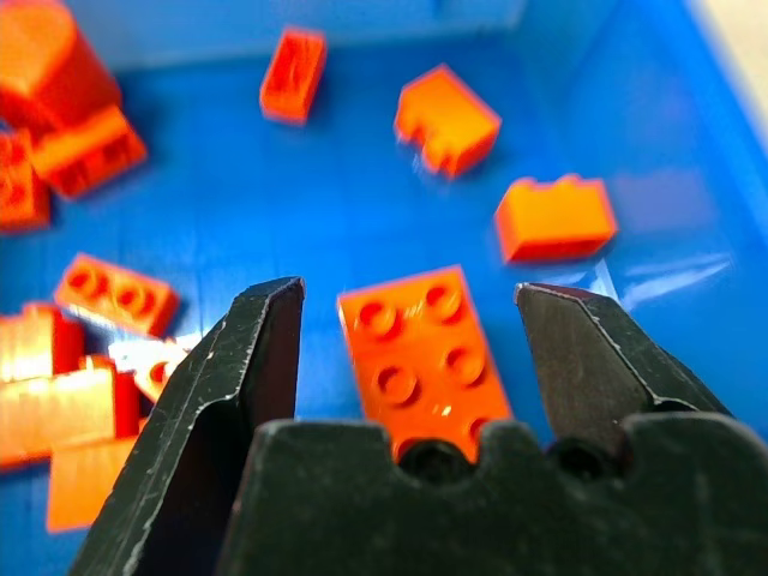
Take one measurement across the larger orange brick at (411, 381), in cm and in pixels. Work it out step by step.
True span ~ 2.8 cm
Edges: (361, 398), (490, 355)
Apparent span = sqrt((490 - 361)**2 + (398 - 355)**2) = 136 px
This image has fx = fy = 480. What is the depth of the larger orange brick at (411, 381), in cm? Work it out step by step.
Distance from the camera = focal length * true span / apparent span = 480 * 2.8 / 136 = 9.9 cm
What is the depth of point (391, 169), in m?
0.156
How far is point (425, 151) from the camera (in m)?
0.157
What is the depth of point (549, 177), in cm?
15.6
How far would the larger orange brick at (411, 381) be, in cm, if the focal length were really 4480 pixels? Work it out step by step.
Distance from the camera = focal length * true span / apparent span = 4480 * 2.8 / 136 = 92.2 cm
